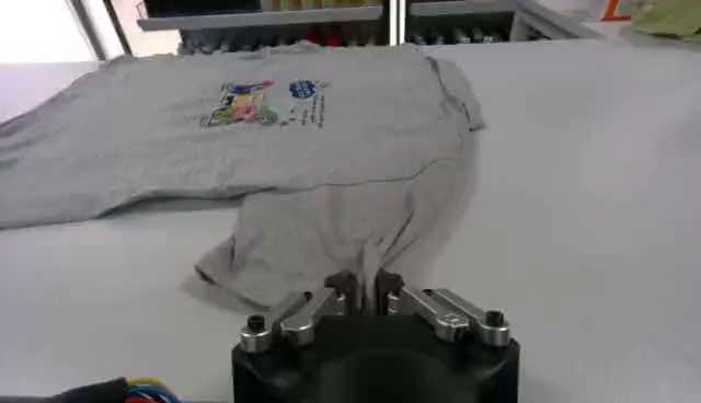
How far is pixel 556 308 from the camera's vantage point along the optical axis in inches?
8.70

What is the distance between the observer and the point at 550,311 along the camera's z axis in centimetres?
21.9
